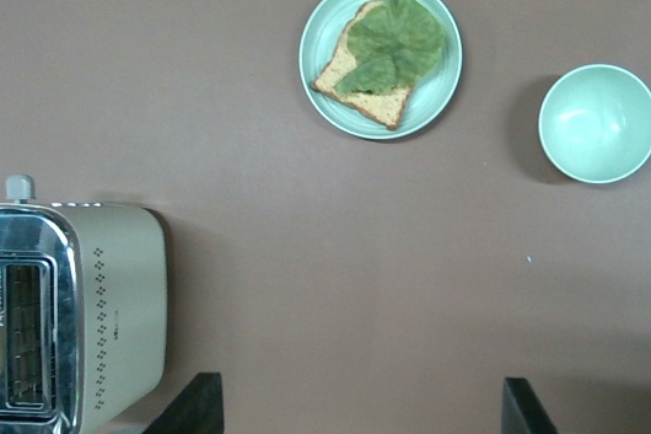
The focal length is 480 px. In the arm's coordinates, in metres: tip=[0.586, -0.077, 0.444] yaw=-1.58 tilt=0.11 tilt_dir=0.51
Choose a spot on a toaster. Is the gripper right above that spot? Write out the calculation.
Toaster: at (70, 316)
Spot straight below the gripper: (404, 272)
Error right in the image ≈ -0.317 m
Error up in the image ≈ -0.020 m
Image right, in the arm's axes = (cos(yaw), sin(yaw)) = (cos(-1.58), sin(-1.58)) = (-0.009, -1.000)
Image up, in the arm's axes = (-sin(yaw), cos(yaw)) = (1.000, -0.009)
Move = error right × image right + error up × image up = -0.317 × (-0.009, -1.000) + (-0.020) × (1.000, -0.009) = (-0.017, 0.317) m
Goal = tip + move = (0.586, -0.077) + (-0.017, 0.317) = (0.569, 0.240) m
Length of the move = √((-0.017)² + 0.317²) = 0.317 m
Lined up (within 0.02 m)? 0.317 ≥ 0.02, so no
